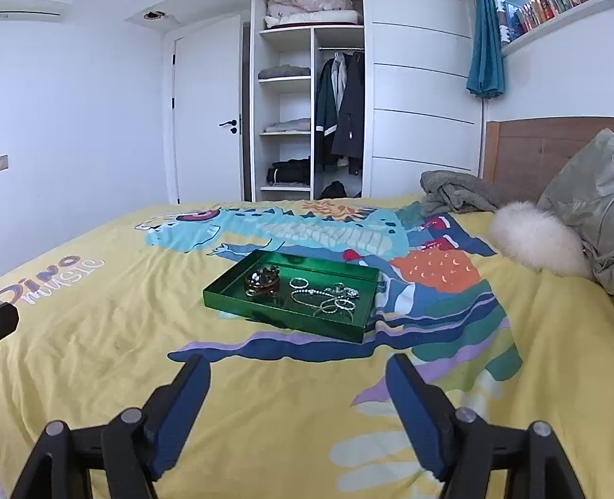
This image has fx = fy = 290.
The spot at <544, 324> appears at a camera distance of 28.0 centimeters.
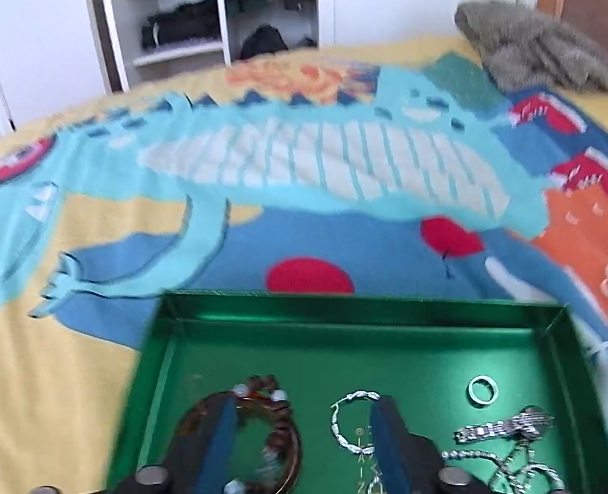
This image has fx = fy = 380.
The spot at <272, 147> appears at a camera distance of 44.5 centimeters.
